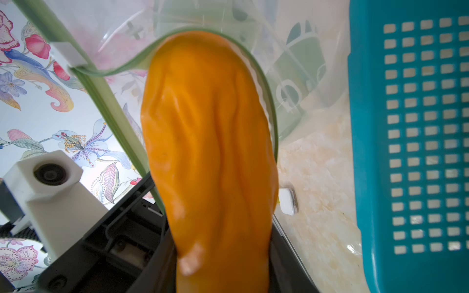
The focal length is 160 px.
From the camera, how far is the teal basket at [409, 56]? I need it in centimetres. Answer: around 12.6 cm
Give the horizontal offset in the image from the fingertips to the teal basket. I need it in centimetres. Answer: 13.8 cm to the right
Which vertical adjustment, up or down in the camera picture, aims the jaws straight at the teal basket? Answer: up
